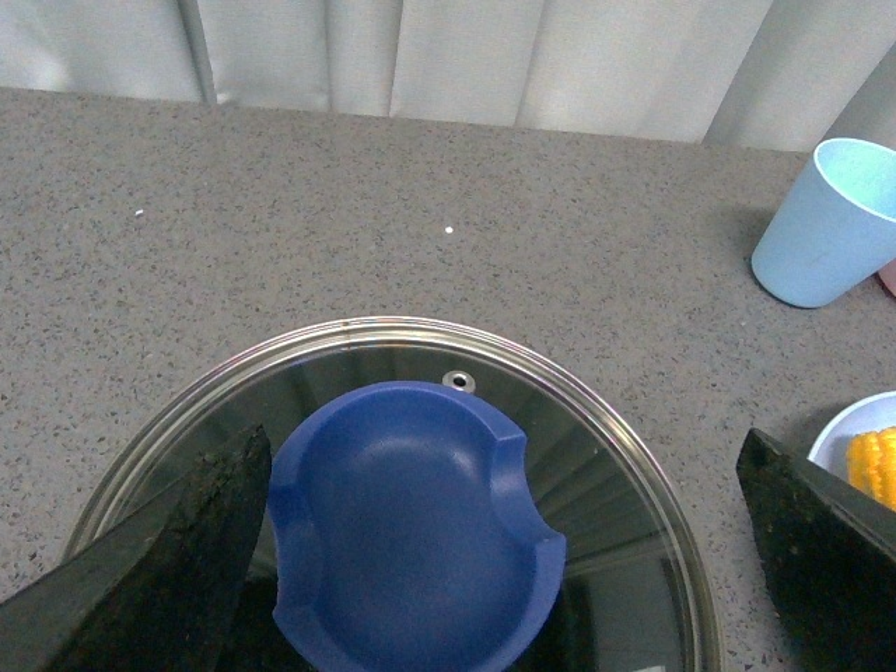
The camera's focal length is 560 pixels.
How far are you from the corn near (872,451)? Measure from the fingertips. ~0.245 meters
